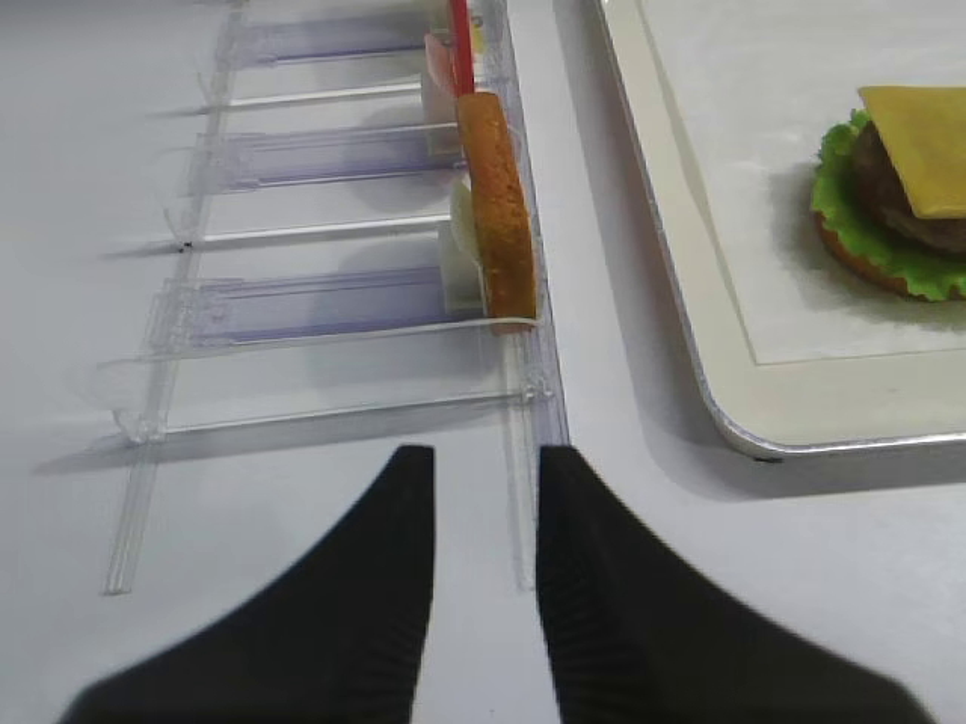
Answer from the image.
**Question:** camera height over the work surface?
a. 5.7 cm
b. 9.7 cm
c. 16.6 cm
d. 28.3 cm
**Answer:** d. 28.3 cm

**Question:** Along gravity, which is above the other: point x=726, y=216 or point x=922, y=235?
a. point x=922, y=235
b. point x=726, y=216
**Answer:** a. point x=922, y=235

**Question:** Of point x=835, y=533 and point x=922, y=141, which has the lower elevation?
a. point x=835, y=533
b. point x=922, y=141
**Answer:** a. point x=835, y=533

